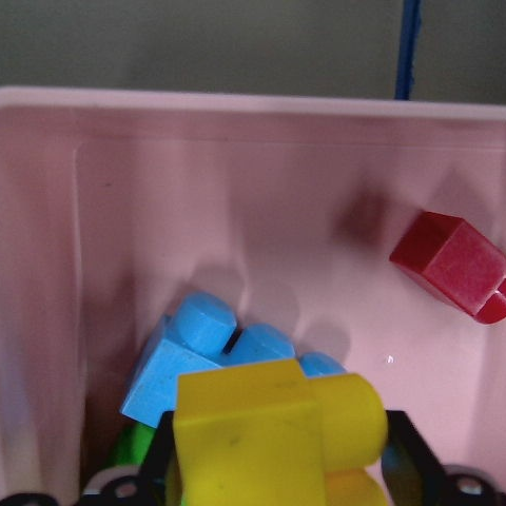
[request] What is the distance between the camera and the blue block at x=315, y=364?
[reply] Approximately 0.228 m.
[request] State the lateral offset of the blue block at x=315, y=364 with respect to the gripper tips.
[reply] 0.017 m to the right or so.
